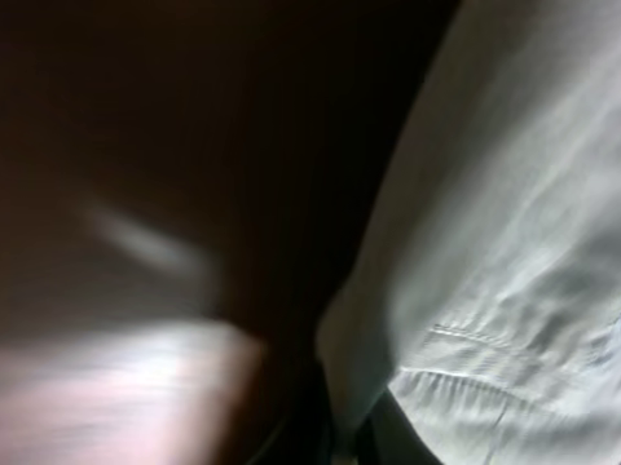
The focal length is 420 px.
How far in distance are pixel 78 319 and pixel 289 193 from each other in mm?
44

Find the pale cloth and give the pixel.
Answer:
(575, 233)

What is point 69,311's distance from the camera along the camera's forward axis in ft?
0.25

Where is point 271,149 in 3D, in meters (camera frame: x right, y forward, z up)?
(-0.007, 0.077, 0.015)

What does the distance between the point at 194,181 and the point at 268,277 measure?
0.03m

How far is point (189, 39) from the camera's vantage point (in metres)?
0.06

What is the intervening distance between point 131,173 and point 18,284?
0.03m

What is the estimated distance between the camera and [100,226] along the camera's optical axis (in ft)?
0.23

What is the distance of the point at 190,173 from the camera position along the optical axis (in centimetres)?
7.2

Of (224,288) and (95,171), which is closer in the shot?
(95,171)

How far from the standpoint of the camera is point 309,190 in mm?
85

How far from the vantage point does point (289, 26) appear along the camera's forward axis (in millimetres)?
67

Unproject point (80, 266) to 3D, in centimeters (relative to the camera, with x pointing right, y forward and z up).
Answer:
(-3.8, 7.2, -0.6)

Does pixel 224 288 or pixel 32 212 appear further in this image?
pixel 224 288

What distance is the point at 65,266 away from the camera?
0.07 meters

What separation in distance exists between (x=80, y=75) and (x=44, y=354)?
0.161ft

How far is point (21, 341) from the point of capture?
0.242 feet
